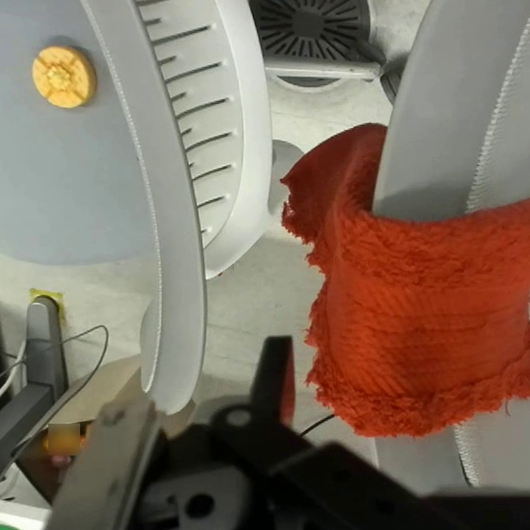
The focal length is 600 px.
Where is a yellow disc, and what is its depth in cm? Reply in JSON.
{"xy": [64, 72], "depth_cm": 73.5}
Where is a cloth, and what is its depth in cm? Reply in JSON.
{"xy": [420, 336], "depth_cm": 25.2}
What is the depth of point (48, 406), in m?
1.503
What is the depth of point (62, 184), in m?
0.820
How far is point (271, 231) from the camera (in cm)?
132.2
